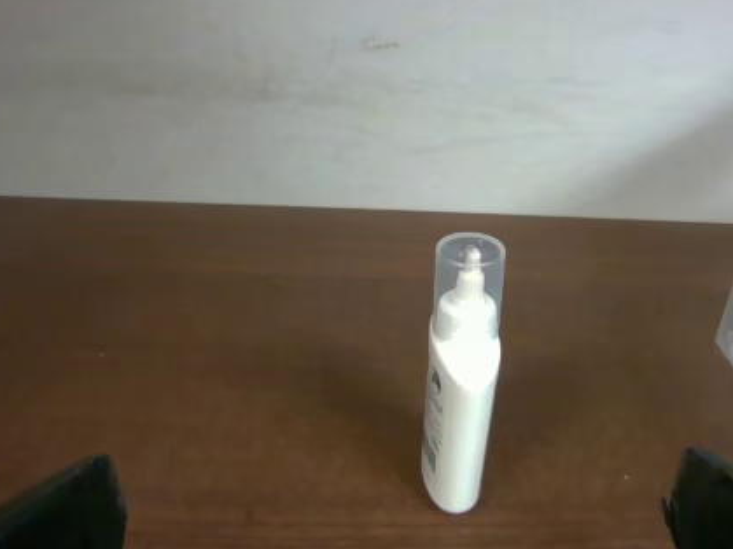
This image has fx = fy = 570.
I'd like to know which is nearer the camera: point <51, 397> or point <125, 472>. point <125, 472>
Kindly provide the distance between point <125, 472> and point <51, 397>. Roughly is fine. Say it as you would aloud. nine centimetres
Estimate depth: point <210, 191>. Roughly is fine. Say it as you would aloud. sixty-three centimetres
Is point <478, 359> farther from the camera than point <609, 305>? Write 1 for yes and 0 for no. 0
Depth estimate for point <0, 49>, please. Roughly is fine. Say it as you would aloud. fifty-eight centimetres
